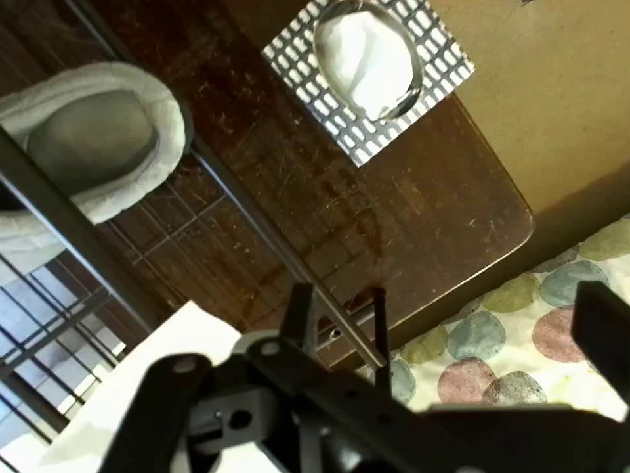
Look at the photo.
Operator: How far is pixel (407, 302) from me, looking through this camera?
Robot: 0.568 m
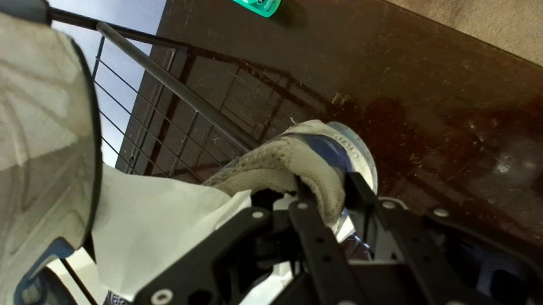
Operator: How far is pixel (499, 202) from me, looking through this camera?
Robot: 0.322 m
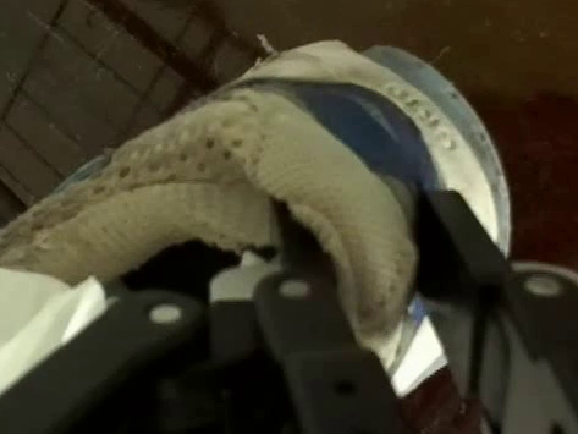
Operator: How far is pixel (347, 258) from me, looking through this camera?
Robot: 0.150 m
